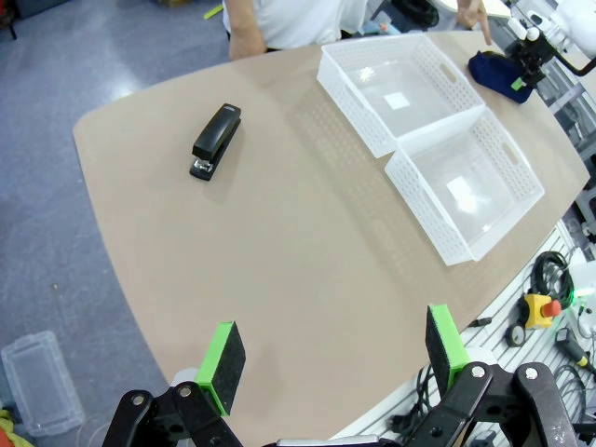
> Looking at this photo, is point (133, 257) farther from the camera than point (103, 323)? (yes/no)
No.
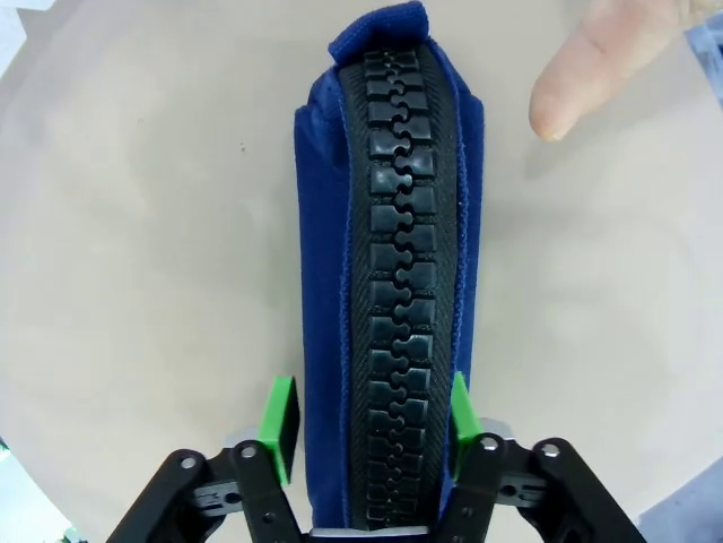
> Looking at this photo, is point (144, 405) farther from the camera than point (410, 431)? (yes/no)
Yes.
